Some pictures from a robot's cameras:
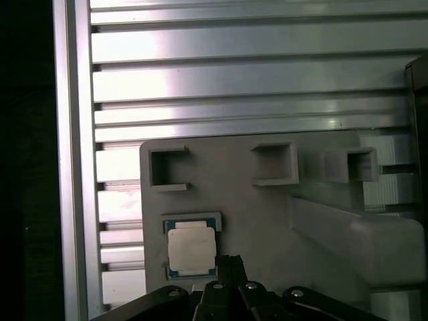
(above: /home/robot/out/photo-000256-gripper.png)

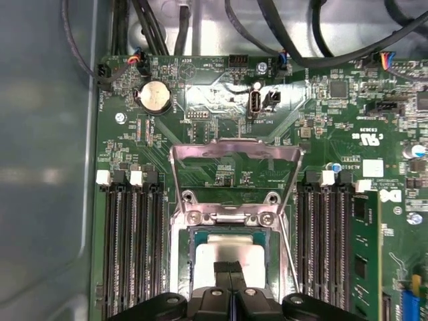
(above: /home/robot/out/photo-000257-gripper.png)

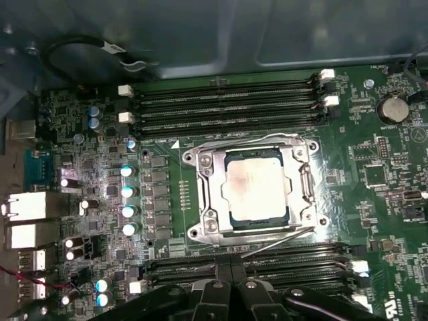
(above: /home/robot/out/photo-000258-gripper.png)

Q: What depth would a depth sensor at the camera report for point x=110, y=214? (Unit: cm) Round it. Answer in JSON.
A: {"result_cm": 19}
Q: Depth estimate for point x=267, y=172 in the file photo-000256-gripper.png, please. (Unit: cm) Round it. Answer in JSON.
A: {"result_cm": 26}
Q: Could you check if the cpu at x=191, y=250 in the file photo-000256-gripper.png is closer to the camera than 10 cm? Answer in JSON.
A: {"result": false}
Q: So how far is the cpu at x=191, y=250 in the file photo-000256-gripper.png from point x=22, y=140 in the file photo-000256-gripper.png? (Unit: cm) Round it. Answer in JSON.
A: {"result_cm": 116}
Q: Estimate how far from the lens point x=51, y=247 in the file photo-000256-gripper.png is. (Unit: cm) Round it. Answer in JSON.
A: {"result_cm": 108}
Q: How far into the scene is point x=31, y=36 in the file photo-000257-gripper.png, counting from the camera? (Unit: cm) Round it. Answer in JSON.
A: {"result_cm": 12}
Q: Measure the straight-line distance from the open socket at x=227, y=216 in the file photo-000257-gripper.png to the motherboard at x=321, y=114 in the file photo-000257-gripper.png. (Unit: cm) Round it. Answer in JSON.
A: {"result_cm": 9}
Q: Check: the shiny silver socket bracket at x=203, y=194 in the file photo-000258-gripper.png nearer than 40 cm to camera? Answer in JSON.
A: {"result": true}
